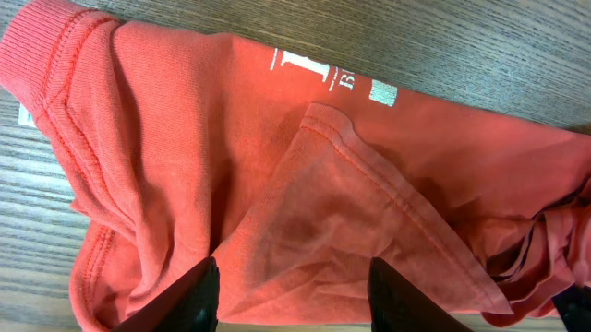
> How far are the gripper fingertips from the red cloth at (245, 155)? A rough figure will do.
3 in.
